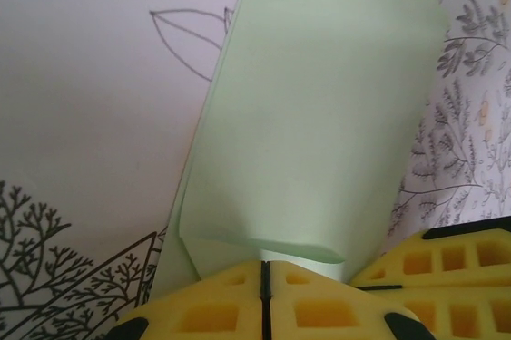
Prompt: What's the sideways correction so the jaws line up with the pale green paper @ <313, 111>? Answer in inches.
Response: right 0.5

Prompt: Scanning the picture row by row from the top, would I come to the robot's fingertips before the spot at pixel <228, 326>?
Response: yes

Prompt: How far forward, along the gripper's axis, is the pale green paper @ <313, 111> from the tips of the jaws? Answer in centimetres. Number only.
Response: 2.8

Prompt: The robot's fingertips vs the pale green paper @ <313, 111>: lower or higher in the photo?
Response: lower

